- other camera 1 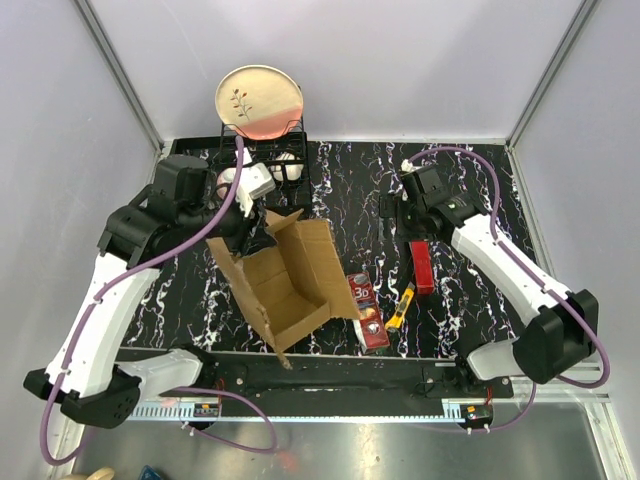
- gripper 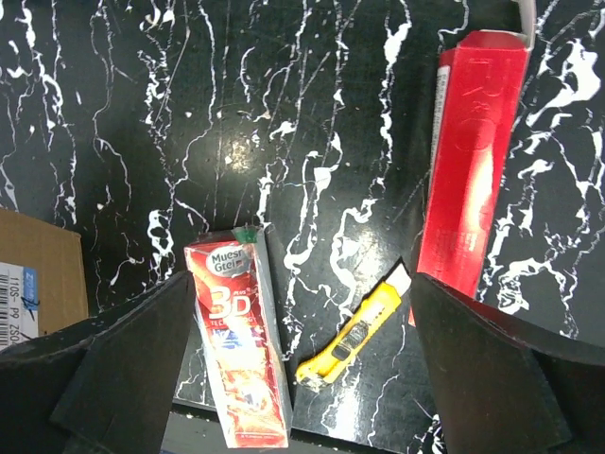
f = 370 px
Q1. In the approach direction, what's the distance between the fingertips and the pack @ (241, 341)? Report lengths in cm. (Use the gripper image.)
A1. Roughly 4.7 centimeters.

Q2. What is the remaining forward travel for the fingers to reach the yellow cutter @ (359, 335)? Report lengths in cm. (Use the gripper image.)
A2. Roughly 5.5 centimeters.

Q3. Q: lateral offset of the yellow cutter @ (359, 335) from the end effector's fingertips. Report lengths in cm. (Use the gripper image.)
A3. 4.8 centimeters right.

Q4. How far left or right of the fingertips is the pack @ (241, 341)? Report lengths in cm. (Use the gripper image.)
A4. 5.2 centimeters left.

